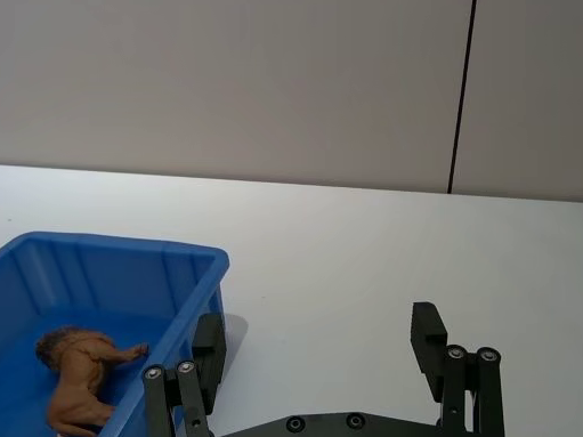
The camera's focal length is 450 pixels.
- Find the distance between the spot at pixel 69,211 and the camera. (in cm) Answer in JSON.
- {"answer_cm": 53.1}
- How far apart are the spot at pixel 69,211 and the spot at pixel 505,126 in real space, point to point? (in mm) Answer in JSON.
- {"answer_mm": 508}
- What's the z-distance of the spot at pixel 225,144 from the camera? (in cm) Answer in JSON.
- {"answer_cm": 57.1}
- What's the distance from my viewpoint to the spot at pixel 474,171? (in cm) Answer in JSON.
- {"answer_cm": 52.2}
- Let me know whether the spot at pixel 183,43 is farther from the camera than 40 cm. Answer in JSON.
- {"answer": true}
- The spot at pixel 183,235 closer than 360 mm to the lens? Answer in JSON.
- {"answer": false}
